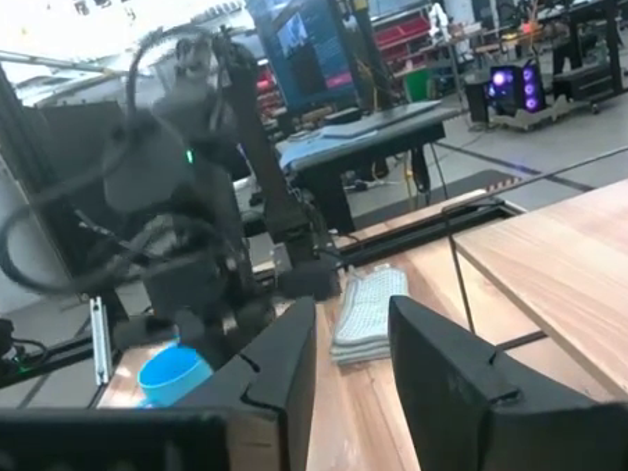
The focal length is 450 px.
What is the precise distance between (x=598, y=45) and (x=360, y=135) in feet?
13.814

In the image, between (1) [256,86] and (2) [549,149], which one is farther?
(2) [549,149]

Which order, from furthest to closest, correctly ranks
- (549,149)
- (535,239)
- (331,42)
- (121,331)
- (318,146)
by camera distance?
(549,149) > (318,146) > (331,42) > (535,239) > (121,331)

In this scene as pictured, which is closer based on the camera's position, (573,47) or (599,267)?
(599,267)

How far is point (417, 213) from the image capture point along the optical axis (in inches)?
38.01

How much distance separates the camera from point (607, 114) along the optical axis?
3972 mm

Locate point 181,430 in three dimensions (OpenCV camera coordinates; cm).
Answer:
(-1.0, 1.5, 3.5)

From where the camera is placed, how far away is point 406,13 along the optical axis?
491.3cm

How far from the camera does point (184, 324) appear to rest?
0.350 m

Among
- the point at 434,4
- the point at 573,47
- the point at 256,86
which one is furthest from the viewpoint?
the point at 434,4

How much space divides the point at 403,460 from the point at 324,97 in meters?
0.948

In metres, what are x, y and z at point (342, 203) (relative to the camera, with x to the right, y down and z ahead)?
(0.074, -0.084, 1.188)

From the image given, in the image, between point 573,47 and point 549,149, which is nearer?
point 549,149

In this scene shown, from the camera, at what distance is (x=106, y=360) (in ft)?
2.450

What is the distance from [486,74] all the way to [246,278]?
4.985 m

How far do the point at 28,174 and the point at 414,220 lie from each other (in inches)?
27.70

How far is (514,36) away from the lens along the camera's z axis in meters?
4.455

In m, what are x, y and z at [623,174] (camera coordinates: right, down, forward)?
(1.993, -0.395, 2.915)

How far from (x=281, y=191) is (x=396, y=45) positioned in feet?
16.044

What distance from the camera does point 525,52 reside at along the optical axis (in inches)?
176.45

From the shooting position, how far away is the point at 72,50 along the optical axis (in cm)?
431.3

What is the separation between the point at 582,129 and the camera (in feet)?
12.523

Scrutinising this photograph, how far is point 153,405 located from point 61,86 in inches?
188.50
